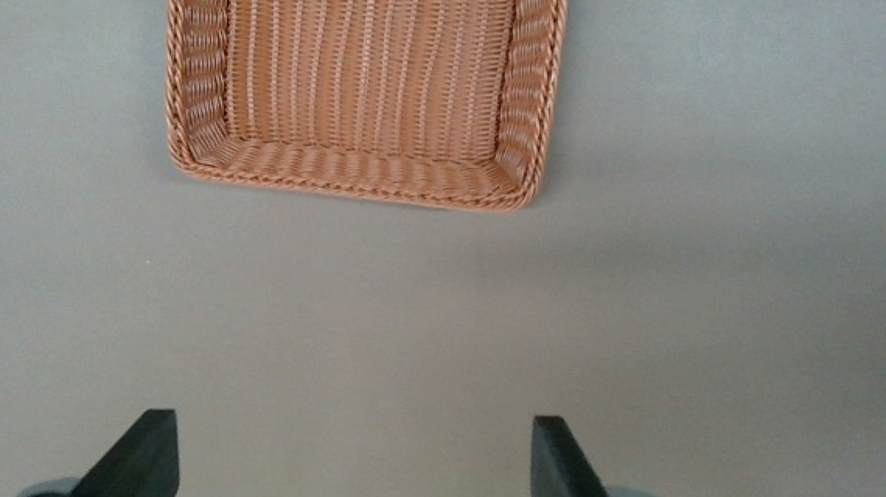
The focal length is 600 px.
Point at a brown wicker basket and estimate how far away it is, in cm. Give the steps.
Pixel: (359, 52)
Edge pixels: (170, 32), (555, 75)
Size in the image = √((555 - 170)² + (75 - 32)²) = 387 px
Physical size ≈ 34.1 cm
Depth = focal length × physical size / size in the image = 600 × 34.1 / 387 = 52.9 cm
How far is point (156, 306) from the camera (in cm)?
64.7
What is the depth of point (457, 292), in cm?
63.6
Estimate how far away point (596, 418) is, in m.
0.661
